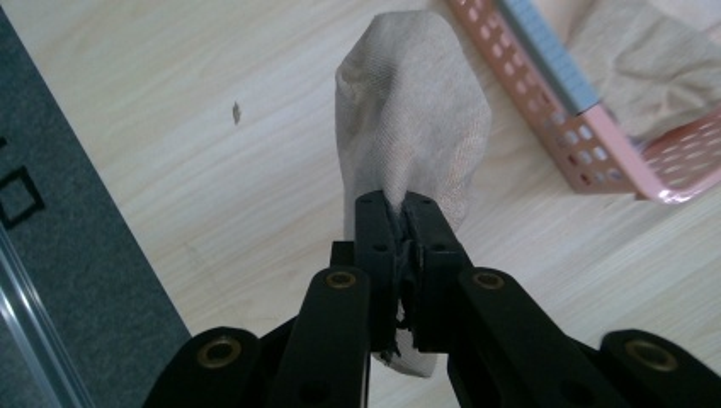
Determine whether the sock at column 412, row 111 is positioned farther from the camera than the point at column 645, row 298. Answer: no
